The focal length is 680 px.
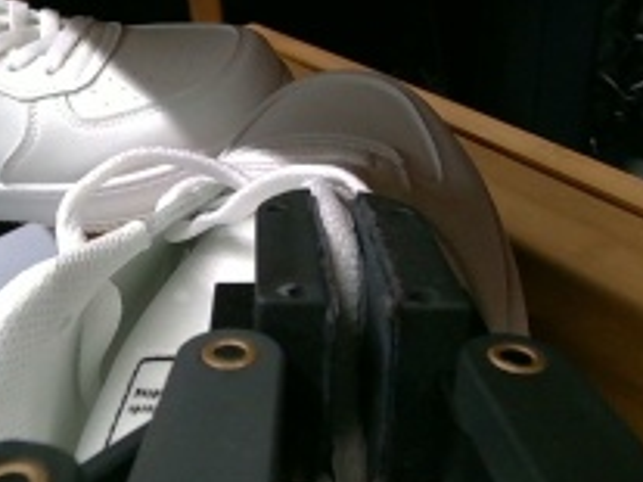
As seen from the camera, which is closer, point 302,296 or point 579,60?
point 302,296

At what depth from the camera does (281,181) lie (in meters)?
0.16

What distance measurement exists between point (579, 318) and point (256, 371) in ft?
0.78

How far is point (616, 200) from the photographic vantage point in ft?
1.04

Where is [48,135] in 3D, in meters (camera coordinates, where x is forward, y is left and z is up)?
(0.276, 0.116, 0.045)

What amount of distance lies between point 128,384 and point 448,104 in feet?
1.05

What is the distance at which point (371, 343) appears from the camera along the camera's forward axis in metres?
0.09

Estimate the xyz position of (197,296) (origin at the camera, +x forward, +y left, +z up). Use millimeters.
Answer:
(146, 27, -12)

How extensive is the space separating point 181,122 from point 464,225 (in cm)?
14.9

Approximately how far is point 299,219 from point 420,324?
0.121 feet

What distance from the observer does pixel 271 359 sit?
0.244ft

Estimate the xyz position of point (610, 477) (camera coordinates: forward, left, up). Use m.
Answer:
(0.060, -0.024, -0.020)

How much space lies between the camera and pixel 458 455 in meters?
0.08

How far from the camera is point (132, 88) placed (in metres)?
0.28

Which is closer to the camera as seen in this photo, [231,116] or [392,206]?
[392,206]

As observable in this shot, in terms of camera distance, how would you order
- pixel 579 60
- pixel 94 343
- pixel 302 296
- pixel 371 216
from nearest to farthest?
pixel 302 296
pixel 371 216
pixel 94 343
pixel 579 60

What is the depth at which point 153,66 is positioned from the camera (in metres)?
0.29

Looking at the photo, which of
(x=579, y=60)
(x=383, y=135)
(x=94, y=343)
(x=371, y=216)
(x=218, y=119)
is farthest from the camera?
(x=579, y=60)

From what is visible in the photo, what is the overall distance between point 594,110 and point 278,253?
1.81 meters

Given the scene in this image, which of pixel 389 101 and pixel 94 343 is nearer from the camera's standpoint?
pixel 94 343

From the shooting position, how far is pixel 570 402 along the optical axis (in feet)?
0.23

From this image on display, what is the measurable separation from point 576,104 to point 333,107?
1.52 m

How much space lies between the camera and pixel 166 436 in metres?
0.06
